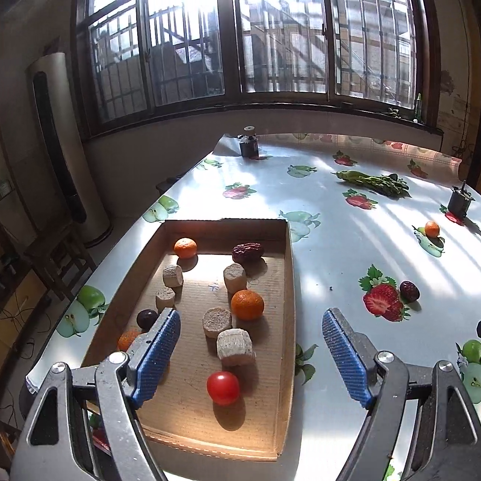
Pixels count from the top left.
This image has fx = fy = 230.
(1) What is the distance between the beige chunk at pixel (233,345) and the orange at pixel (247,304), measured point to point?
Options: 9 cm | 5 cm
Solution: 5 cm
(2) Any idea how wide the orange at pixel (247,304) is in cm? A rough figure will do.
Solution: 3 cm
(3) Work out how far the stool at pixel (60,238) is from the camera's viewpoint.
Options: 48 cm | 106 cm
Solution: 106 cm
